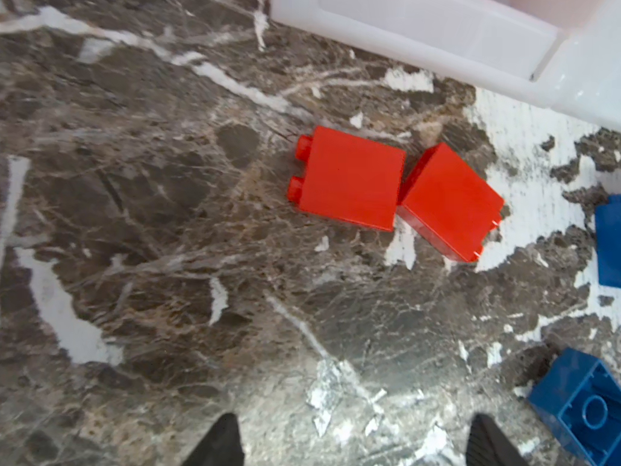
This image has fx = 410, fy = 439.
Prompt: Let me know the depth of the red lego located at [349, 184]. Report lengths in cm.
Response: 15.9

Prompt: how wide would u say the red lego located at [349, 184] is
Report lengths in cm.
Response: 3.8

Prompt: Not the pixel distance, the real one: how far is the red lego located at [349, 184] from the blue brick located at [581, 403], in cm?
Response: 13.5

